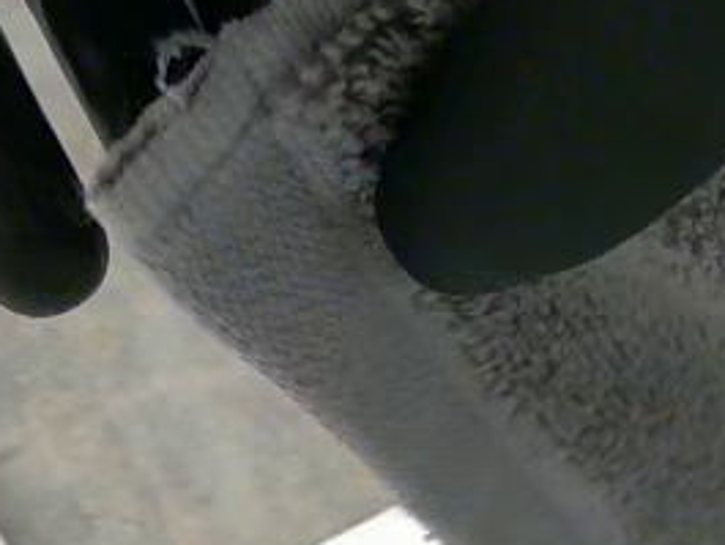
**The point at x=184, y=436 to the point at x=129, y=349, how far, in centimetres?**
6.2 centimetres.

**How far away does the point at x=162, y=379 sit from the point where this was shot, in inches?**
25.1 inches.

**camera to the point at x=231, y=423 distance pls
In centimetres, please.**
64.1 centimetres.

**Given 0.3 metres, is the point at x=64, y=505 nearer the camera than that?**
No.

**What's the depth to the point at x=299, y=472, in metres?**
0.646 metres.

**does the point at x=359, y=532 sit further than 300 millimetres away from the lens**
Yes.

